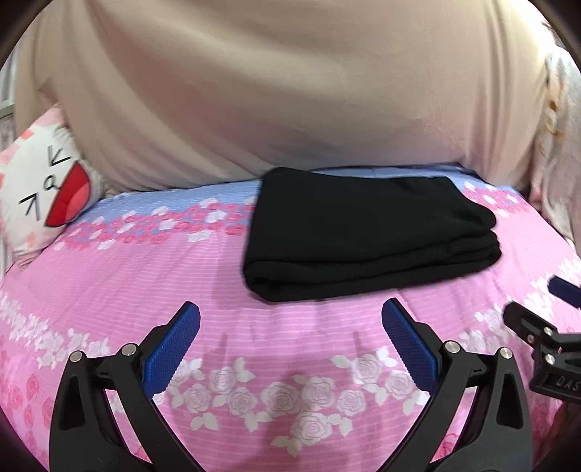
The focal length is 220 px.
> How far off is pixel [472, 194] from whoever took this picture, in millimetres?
366 mm
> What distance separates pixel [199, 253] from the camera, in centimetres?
26.5 cm
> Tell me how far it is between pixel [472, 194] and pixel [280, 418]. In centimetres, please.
53.0 cm
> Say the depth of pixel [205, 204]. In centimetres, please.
38.7 cm
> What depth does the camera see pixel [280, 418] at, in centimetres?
10.8 cm
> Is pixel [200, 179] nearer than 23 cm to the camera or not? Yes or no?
no
